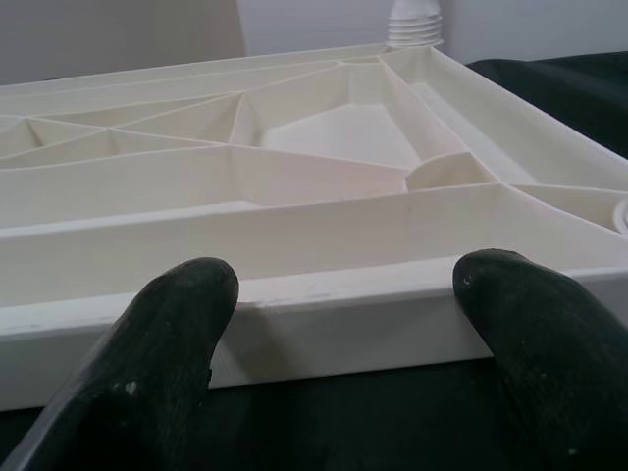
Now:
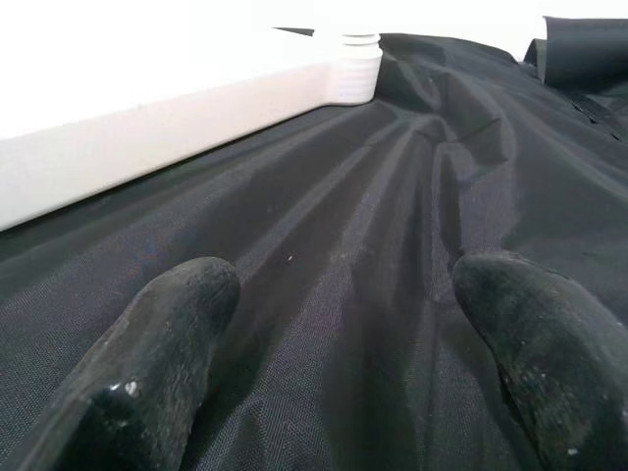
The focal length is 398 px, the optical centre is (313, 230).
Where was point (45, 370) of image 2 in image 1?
out of view
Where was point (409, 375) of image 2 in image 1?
out of view
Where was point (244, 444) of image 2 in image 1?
moved
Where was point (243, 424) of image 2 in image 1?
moved
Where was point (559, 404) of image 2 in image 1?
on the gripper
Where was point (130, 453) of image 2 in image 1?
on the gripper
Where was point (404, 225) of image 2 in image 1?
out of view
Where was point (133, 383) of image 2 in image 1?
on the gripper
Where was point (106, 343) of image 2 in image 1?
on the gripper
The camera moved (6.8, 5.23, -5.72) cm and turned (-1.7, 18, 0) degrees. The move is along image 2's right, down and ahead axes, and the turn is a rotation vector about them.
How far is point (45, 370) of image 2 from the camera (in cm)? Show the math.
In image 1: out of view, so can't triangulate
Estimated depth ~ 9.9 cm
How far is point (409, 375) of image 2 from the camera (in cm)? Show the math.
In image 1: out of view, so can't triangulate
Estimated depth ~ 11.0 cm
